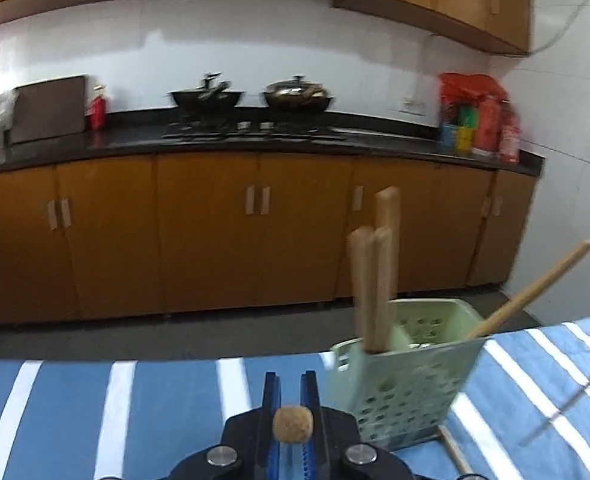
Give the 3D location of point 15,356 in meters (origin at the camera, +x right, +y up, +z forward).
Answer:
(-1.164, -0.434, 1.151)

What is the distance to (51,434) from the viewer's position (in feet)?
0.924

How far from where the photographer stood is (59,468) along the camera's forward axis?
248 mm

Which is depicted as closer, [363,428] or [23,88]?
[363,428]

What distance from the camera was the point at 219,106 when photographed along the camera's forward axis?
1.428 metres

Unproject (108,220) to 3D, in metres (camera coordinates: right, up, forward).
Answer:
(-0.699, 0.091, 1.272)

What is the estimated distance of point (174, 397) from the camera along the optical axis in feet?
1.197

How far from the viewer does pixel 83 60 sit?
57.93 inches

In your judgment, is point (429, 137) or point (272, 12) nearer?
point (272, 12)

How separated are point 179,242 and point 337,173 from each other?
2.227 ft

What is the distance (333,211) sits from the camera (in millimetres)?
1527

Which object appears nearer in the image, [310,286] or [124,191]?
[124,191]

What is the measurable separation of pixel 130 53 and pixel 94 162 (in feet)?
2.467

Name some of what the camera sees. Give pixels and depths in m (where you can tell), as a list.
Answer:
- chopstick (292, 425)
- green utensil basket (406, 388): 0.280 m
- counter (51, 443): 0.272 m

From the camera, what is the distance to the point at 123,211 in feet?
4.189

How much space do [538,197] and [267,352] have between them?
1.729m

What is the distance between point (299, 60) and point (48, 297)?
5.413ft

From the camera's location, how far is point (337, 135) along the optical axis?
1.647 meters
